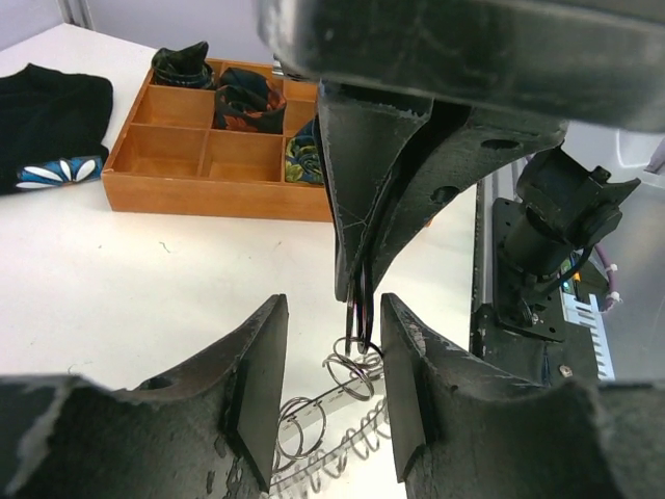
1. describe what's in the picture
Black gripper fingers face another black robot tool over some thin wire loops on a white table, with dark folded fabric and a divided wooden box holding rolled cloths behind.
2. How much more forward travel do the fingers need to be level with the wooden tray at [208, 197]? Report lengths in cm. No need to be exact.
22 cm.
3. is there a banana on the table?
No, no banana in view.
4. Please report the left/right offset of the wooden tray at [208, 197] from the gripper. Report lengths in cm. No need to be exact.
Left: 13 cm.
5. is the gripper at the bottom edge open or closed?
It's open, with a gap between the two fingers.
